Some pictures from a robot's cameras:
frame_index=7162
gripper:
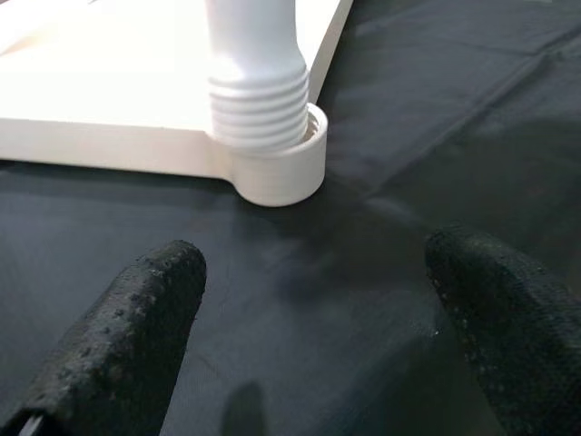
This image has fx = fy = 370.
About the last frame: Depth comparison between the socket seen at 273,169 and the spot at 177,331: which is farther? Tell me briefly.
Probably the socket seen at 273,169.
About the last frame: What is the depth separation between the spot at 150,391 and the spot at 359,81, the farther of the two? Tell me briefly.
by 241 mm
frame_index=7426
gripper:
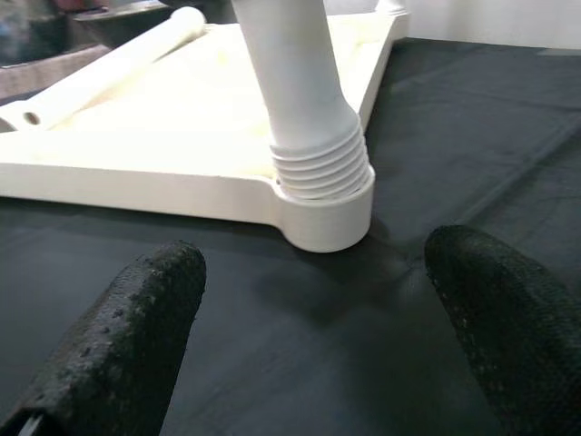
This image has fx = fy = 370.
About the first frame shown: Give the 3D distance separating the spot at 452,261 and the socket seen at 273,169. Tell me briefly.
Around 111 mm.
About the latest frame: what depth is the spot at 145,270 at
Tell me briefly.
Roughly 75 mm.
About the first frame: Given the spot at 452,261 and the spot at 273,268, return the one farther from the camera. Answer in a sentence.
The farther one is the spot at 273,268.
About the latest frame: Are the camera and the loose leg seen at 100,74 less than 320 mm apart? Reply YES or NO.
NO.
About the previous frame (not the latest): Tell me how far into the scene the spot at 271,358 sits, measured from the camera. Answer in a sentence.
I'd say 137 mm.
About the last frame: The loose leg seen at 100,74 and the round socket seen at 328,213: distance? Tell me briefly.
About 352 mm, straight-line.
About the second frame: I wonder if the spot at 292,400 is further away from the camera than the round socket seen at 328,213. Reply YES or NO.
NO.
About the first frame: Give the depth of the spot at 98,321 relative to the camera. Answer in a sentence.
The spot at 98,321 sits about 61 mm away.
